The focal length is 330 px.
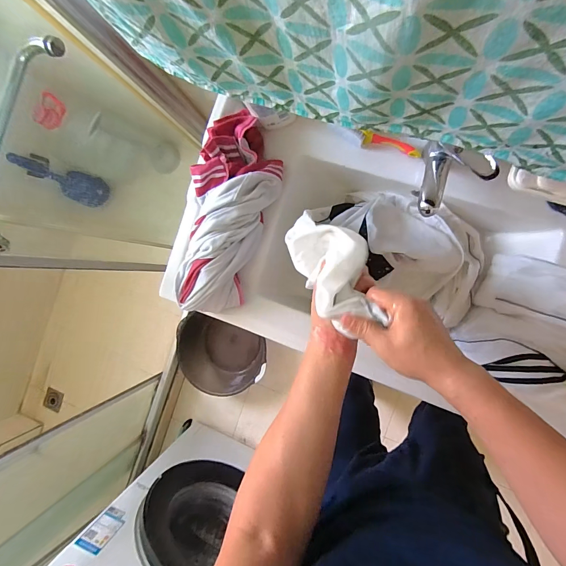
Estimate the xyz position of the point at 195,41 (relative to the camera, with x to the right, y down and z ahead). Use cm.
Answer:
(-8.1, -22.4, 29.7)

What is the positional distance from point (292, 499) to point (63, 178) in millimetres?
1519

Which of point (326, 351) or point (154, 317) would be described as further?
point (154, 317)

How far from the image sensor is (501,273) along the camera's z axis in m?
0.583

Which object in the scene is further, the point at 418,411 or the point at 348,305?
the point at 418,411

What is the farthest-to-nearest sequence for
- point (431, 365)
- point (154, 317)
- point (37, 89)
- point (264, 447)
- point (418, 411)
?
point (154, 317) > point (37, 89) > point (418, 411) > point (264, 447) > point (431, 365)

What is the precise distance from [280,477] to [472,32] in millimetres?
416

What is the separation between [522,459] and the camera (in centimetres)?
31.6

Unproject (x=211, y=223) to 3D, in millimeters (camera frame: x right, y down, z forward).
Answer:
(-120, -101, 558)

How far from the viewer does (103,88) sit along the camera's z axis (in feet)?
3.821

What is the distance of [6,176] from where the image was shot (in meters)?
1.147

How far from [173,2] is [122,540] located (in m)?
1.137

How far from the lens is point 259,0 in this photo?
23.3 centimetres

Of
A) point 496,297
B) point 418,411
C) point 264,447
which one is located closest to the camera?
point 264,447

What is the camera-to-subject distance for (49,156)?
127.6cm

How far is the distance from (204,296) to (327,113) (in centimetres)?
36.4

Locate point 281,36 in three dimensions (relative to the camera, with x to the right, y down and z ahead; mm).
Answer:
(-1, -202, 261)

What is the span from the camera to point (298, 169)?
24.80 inches

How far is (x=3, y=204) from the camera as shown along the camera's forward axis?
1147 mm

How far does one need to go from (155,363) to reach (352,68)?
151.5 cm

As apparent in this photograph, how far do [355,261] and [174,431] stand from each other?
1.458 m

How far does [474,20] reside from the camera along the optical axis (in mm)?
179

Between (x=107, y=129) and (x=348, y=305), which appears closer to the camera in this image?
(x=348, y=305)
